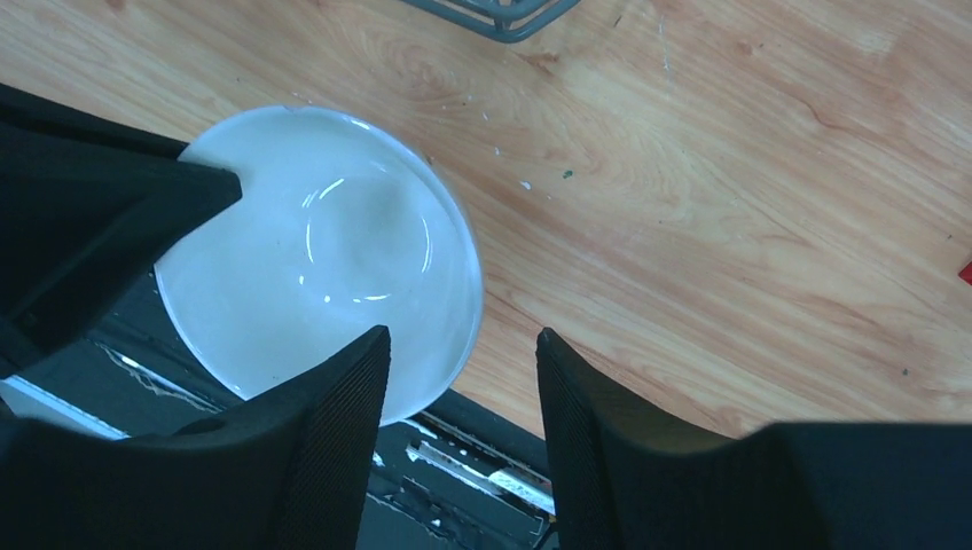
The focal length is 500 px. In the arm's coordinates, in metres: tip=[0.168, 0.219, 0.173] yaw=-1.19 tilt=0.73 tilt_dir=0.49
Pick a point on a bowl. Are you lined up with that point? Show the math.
Bowl: pixel (338, 254)
Where the gripper would land if lowered vertically: (469, 322)
Offset right in the image ≈ -0.060 m
Offset up in the image ≈ 0.019 m
Image right, in the arm's axes = (cos(yaw), sin(yaw)) = (cos(-1.19), sin(-1.19)) = (0.372, -0.928)
Image up, in the arm's axes = (-sin(yaw), cos(yaw)) = (0.928, 0.372)
Move = offset right * image right + offset up * image up = -0.060 * (0.372, -0.928) + 0.019 * (0.928, 0.372) = (-0.005, 0.063) m
Goal = tip + move = (0.168, 0.219) + (-0.005, 0.063) = (0.163, 0.282) m
Length of the move = sqrt((-0.005)^2 + 0.063^2) = 0.063 m
Lined up (within 0.02 m)? 0.063 >= 0.02, so no
